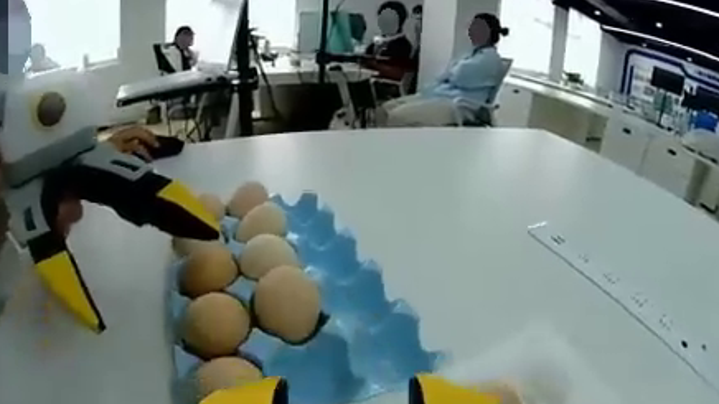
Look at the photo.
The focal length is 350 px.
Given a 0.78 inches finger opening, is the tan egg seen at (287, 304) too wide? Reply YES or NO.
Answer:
YES
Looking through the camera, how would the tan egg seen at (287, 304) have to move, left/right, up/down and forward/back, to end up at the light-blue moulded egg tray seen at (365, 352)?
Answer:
right 1.7 inches, then down 1.1 inches, then back 0.1 inches
